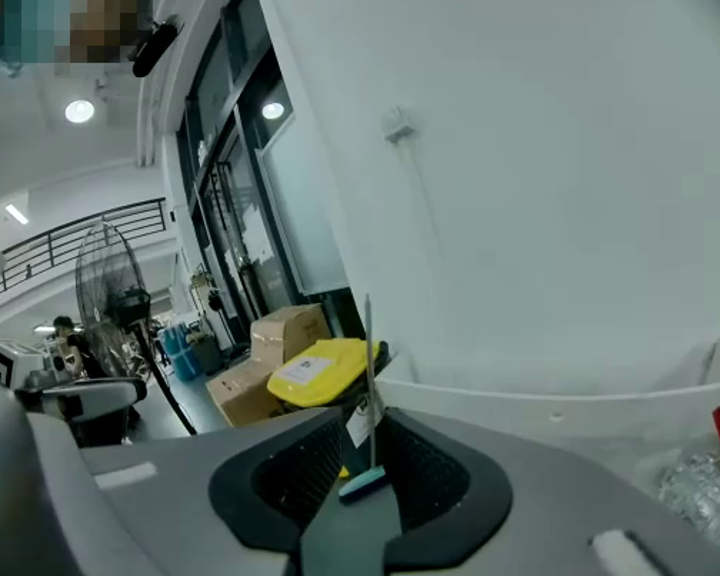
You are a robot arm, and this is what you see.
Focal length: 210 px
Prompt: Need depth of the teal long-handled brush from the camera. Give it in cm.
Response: About 64.8 centimeters

